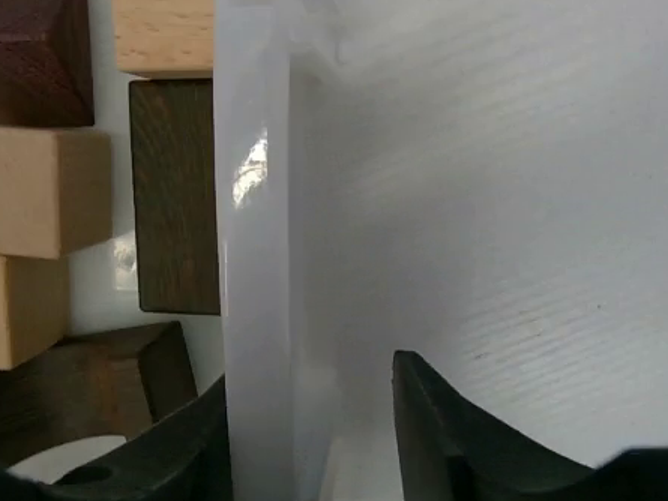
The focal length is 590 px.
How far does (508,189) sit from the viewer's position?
0.524 ft

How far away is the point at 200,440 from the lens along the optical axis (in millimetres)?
86

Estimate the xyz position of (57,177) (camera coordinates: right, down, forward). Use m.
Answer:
(-0.068, -0.018, 0.145)

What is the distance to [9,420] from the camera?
163 millimetres

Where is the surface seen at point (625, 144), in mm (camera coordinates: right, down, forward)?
(77, -28, 155)

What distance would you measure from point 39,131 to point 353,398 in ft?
0.360

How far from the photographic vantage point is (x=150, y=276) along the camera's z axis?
154 mm

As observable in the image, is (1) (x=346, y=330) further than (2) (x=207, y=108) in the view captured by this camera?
Yes

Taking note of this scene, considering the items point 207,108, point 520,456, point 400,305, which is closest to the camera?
point 520,456

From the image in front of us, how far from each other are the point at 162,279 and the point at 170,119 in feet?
0.133

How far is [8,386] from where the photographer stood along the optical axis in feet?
0.529

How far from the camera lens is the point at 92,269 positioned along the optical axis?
0.547ft

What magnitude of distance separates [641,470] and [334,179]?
13.2 centimetres

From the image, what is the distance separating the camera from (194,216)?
15.0cm

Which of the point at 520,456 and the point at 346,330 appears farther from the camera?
the point at 346,330

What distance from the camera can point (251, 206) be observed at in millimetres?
85

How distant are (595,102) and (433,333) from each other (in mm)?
75

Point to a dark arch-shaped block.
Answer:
[65,390]
